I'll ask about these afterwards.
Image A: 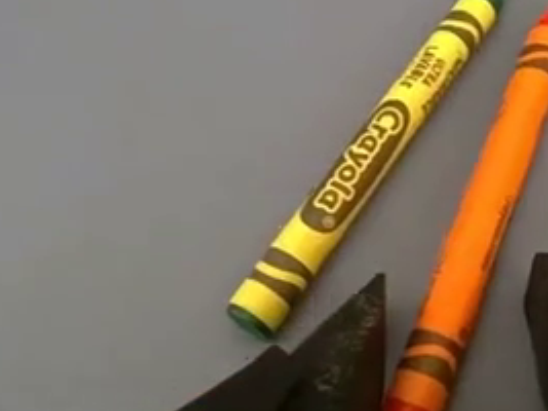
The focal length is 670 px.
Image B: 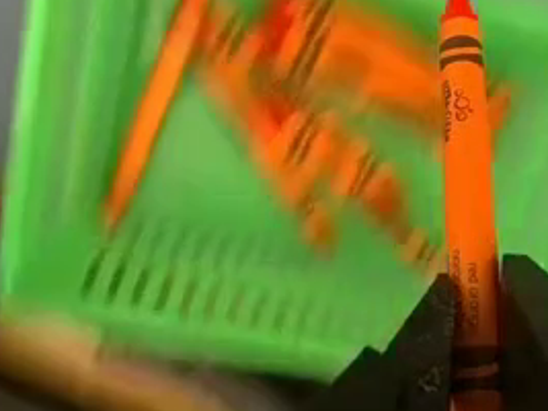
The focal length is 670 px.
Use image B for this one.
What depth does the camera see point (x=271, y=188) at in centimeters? About 23.2 cm
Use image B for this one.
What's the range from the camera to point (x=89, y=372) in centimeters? About 25.0 cm
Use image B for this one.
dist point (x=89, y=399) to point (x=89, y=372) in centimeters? About 1.1 cm
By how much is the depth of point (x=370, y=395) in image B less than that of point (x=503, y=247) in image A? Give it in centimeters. 4.4 cm
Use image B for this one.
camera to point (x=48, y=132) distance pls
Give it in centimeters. About 17.9 cm
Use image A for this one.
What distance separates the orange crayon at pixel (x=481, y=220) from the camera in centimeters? About 10.5 cm
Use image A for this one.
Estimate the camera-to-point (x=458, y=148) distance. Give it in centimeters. About 11.8 cm
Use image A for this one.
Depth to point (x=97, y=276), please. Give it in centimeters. About 12.0 cm
